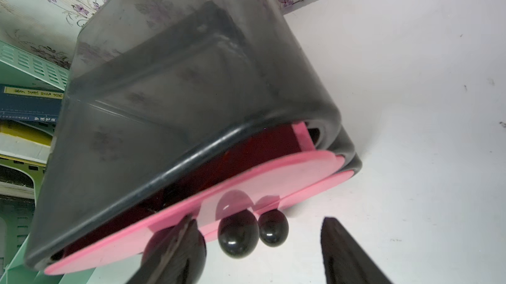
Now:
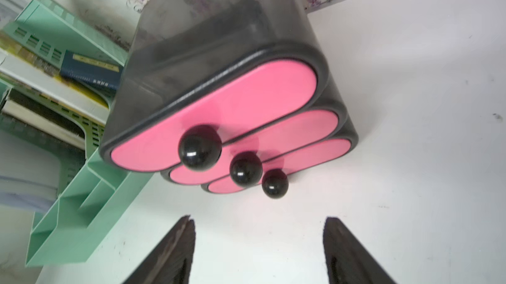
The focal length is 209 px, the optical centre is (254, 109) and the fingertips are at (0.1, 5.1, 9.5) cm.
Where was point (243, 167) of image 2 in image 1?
[235, 235]
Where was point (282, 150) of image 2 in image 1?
[278, 196]
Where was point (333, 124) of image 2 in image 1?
[339, 164]
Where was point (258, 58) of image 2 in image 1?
[241, 134]
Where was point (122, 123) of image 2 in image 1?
[53, 228]
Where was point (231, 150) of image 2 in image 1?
[218, 214]
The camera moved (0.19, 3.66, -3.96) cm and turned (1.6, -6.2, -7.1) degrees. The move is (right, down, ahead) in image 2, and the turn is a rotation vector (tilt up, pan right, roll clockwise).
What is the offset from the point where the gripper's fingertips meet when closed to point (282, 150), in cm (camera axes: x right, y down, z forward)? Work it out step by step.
Match in image 1: (278, 196)
Lens distortion: small
With the camera's turn undone = (278, 196) rotated by (-1.6, 6.2, 7.1) degrees = (290, 208)
Parallax in y = 208 − 150 = 58 px
Pixels from centre = 208 − 109 = 99 px
Depth = (focal length × move down − pixels from centre × move ahead) ÷ parallax = (209 × 3.66 − 99 × (-3.96)) ÷ 58 = (764.94 − (-392.04)) ÷ 58 = 1156.98 ÷ 58 = 19.9 cm
Right of the camera ≈ 2.7 cm
Down from the camera ≈ 3.7 cm
Offset = (right, down, depth) − fingertips = (2.7, 3.7, 19.9) − (0.1, 5.1, 9.5) = (2.6, -1.4, 10.4) cm
If I closed now, would that point be between the fingertips? no
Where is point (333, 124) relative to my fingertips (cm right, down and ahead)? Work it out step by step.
Match in image 1: (339, 164)
Lens distortion: small
With the camera's turn undone = (339, 164) rotated by (-1.6, 6.2, 7.1) degrees = (359, 185)
Parallax in y = 185 − 124 = 61 px
Pixels from centre = 185 − 109 = 76 px
Depth = (focal length × move down − pixels from centre × move ahead) ÷ parallax = (209 × 3.66 − 76 × (-3.96)) ÷ 61 = (764.94 − (-300.96)) ÷ 61 = 1065.9 ÷ 61 = 17.5 cm
Right of the camera = (x − centre x) × depth ÷ focal length = (333 − 254) × 17.5 ÷ 209 = 6.6 cm
Down from the camera = (y − centre y) × depth ÷ focal length = (124 − 109) × 17.5 ÷ 209 = 1.3 cm
Offset = (right, down, depth) − fingertips = (6.6, 1.3, 17.5) − (0.1, 5.1, 9.5) = (6.5, -3.8, 8.0) cm
If I closed now, would that point be between the fingertips? no
